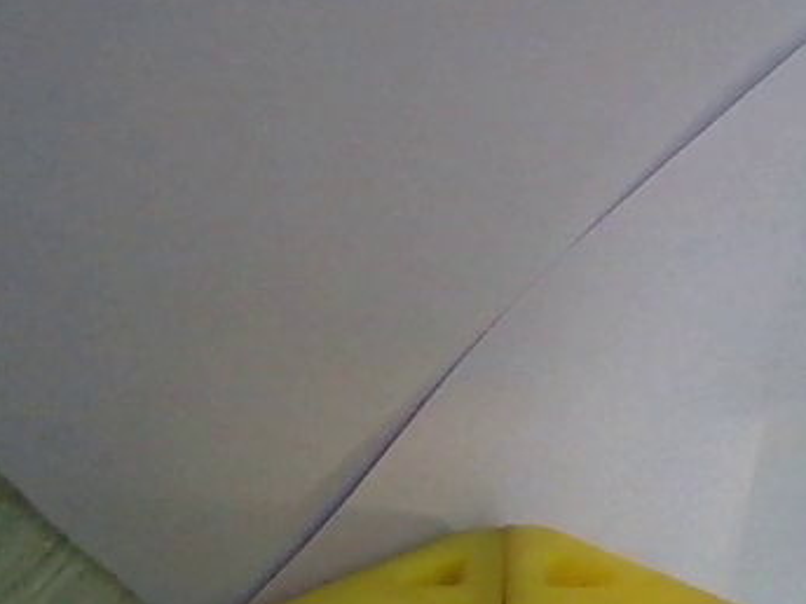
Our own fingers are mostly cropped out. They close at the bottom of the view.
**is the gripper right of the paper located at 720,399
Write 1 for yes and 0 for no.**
0

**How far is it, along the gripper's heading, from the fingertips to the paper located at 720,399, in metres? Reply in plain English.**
Along the gripper's pointing direction, the paper located at 720,399 lies ahead of the fingertips by 0.023m.

